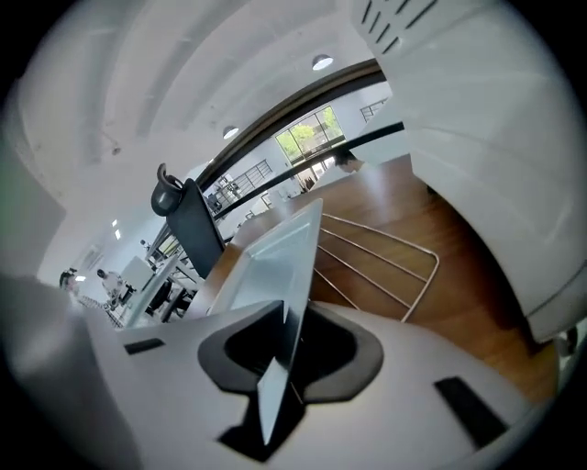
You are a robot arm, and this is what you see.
- depth to pixel (x=266, y=256) (centimetres): 22.6
- depth at pixel (x=371, y=218) (centimetres): 19.7
- sensor-to-pixel (x=386, y=177) distance (centimetres): 24.7
- pixel (x=214, y=279) distance from viewpoint (centimetres): 32.6
- extra camera distance pixel (x=382, y=173) compared to pixel (x=276, y=296) (centimetres): 11.9
- distance between pixel (x=272, y=247) and pixel (x=382, y=173) (centimetres): 28.7
- camera-to-pixel (x=272, y=247) distance (centimetres): 22.1
